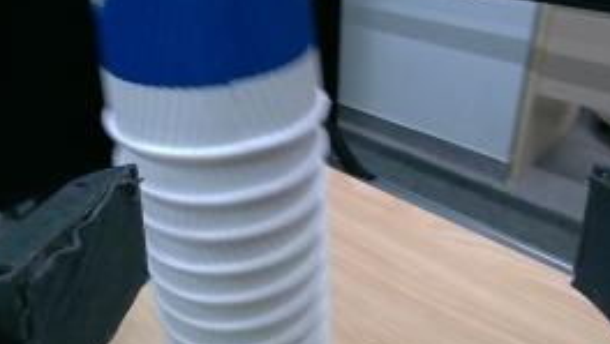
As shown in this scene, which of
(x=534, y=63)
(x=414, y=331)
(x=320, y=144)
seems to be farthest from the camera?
(x=534, y=63)

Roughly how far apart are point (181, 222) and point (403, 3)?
1608 millimetres

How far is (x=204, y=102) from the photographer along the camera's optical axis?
154 mm

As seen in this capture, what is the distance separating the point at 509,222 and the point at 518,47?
1.686ft

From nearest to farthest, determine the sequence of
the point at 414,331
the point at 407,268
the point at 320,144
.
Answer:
the point at 320,144, the point at 414,331, the point at 407,268

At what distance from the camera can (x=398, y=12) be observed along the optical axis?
1.65 m

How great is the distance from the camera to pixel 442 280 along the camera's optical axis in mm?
491

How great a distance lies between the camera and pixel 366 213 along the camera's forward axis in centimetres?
58.9

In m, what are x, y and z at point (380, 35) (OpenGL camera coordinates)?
(0.265, 0.480, -1.744)

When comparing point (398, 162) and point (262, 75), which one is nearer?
point (262, 75)

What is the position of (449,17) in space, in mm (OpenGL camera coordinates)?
(452, 484, -1540)

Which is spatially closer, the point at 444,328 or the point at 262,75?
the point at 262,75

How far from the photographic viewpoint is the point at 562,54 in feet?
4.61

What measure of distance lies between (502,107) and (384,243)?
1.18 metres

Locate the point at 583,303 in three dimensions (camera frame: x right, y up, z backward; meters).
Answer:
(0.255, -0.121, -0.457)

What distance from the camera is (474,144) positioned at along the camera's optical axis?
1.68 meters

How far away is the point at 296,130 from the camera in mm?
168

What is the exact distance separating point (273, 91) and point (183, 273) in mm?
76

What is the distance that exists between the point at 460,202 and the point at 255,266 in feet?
4.77

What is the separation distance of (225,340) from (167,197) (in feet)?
0.22

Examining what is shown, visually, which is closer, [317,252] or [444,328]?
[317,252]

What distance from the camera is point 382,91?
1844 millimetres

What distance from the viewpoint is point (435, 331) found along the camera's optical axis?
1.446 ft
